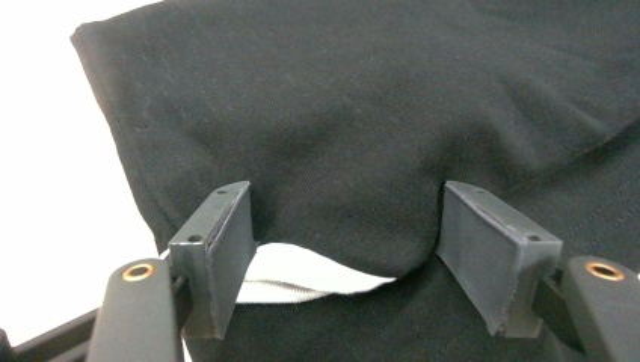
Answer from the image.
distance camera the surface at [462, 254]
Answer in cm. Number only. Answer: 9.1
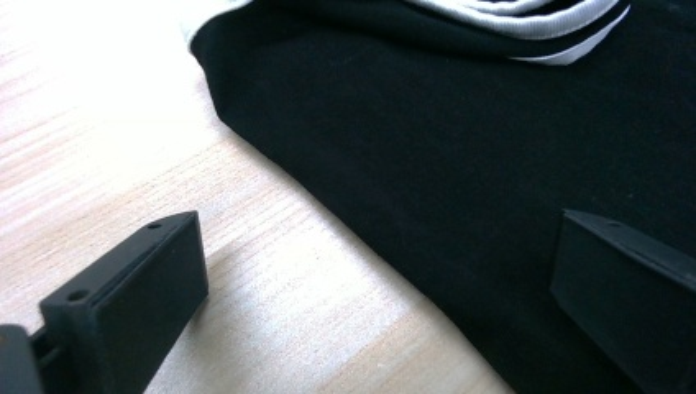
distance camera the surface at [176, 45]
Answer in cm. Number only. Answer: 14.5
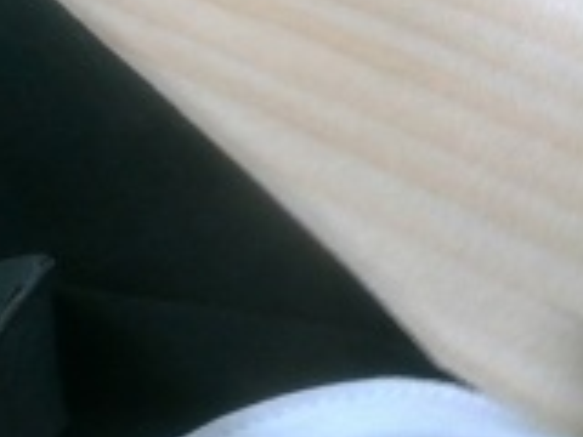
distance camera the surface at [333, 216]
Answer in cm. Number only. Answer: 12.3
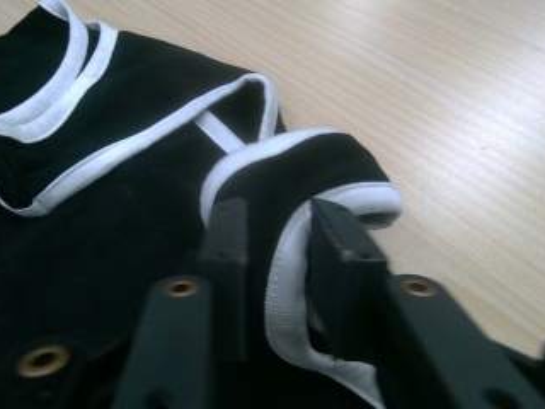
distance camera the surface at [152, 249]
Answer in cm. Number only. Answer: 14.8
